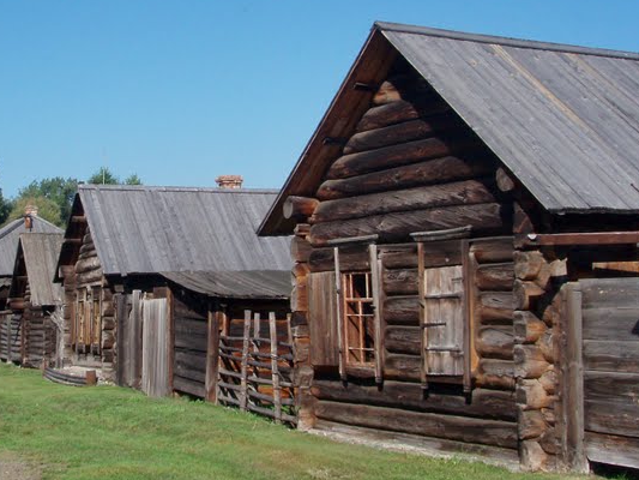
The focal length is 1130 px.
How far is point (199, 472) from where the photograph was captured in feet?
46.3

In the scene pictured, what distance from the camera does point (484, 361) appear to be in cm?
1439

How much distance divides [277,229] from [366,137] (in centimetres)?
299

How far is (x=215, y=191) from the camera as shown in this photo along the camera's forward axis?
111 feet

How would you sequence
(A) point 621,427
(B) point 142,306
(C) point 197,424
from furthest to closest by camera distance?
1. (B) point 142,306
2. (C) point 197,424
3. (A) point 621,427

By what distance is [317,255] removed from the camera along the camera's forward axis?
1817cm

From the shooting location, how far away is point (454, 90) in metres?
14.7

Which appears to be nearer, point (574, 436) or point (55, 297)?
point (574, 436)

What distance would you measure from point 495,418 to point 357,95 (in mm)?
5179

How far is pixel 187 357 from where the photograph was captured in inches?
1001

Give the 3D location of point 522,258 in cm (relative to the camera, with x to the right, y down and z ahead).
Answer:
(234, 21, 1343)

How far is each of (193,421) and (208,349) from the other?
3996mm

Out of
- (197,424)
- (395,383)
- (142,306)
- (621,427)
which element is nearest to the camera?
(621,427)

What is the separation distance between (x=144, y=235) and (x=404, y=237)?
1574cm

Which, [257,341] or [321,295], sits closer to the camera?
[321,295]

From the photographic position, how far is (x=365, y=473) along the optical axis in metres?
13.8

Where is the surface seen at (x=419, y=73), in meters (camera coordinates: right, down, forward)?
(1.34, -2.25, 15.39)

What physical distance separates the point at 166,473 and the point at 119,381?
638 inches

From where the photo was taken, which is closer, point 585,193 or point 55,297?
point 585,193

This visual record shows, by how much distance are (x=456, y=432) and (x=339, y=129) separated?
4.93 m

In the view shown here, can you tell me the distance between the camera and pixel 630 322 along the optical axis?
40.1ft

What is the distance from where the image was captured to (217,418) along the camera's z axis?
20.7m

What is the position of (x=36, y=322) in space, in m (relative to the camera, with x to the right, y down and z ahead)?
(-9.81, 2.86, 38.97)
